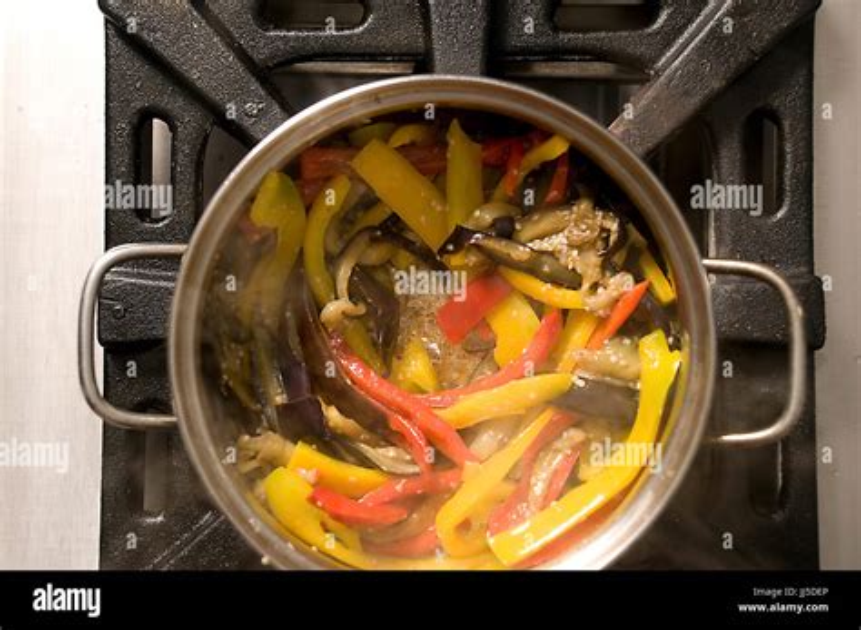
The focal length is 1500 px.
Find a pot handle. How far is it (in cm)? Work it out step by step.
Location: (792, 353)
Opposite edges: (765, 265), (778, 440)
Size in pixels = √((778 - 765)² + (440 - 265)²) = 175 px
True size ≈ 7.0 cm
Depth = focal length × true size / size in pixels = 1500 × 7.0 / 175 = 60.0 cm
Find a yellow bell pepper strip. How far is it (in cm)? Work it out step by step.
Location: (607, 476)
Opposite edges: (511, 565), (678, 353)
Size in pixels = √((678 - 511)² + (565 - 353)²) = 270 px
True size ≈ 11.2 cm
Depth = focal length × true size / size in pixels = 1500 × 11.2 / 270 = 62.2 cm
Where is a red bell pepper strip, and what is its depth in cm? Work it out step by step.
Location: (511, 367)
Opposite edges: (431, 405), (560, 331)
Size in pixels = √((560 - 431)² + (405 - 331)²) = 149 px
True size ≈ 6.3 cm
Depth = focal length × true size / size in pixels = 1500 × 6.3 / 149 = 63.4 cm
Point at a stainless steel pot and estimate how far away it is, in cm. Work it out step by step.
Location: (482, 98)
Opposite edges: (84, 311), (798, 311)
Size in pixels = 798 - 84 = 714 px
True size ≈ 28.3 cm
Depth = focal length × true size / size in pixels = 1500 × 28.3 / 714 = 59.5 cm
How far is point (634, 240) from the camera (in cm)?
62.7
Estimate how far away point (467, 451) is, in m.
0.63
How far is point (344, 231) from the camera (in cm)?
64.5
